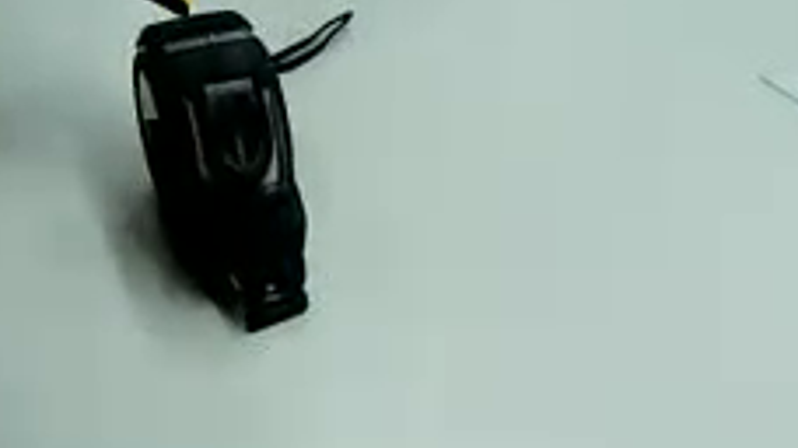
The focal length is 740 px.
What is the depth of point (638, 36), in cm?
46.5
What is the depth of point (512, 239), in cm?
29.3
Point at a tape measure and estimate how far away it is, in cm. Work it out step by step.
Position in the image: (229, 159)
Edges: (204, 288), (244, 15)
Size in the image = √((244 - 204)² + (288 - 15)²) = 276 px
Actual size ≈ 10.0 cm
Depth = focal length × actual size / size in the image = 740 × 10.0 / 276 = 26.8 cm
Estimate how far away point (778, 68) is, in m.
0.442
